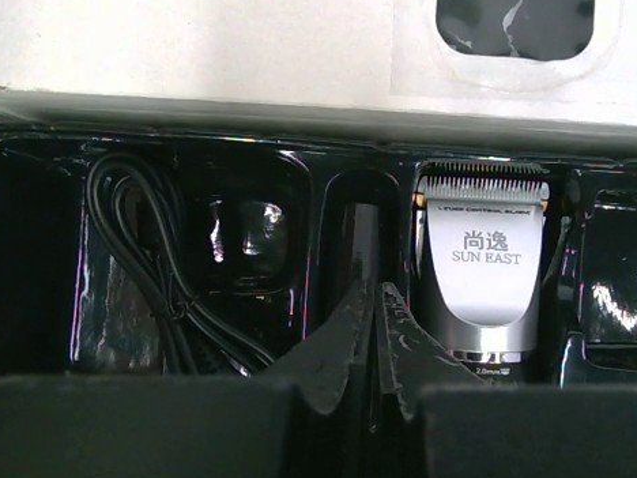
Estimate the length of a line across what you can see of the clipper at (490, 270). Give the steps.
Real size ≈ 3.8 cm
Endpoints: (416, 267), (537, 273)
Apparent size = √((537 − 416)² + (273 − 267)²) = 121 px
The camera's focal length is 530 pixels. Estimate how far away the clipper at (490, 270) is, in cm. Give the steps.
Depth = focal length × real size ÷ apparent size = 530 × 3.8 ÷ 121 = 16.6 cm
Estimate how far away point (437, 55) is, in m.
0.149
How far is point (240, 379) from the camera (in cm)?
3.5
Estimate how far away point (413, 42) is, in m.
0.149
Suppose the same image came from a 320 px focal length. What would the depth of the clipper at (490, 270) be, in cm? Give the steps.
Depth = focal length × real size ÷ apparent size = 320 × 3.8 ÷ 121 = 10.0 cm
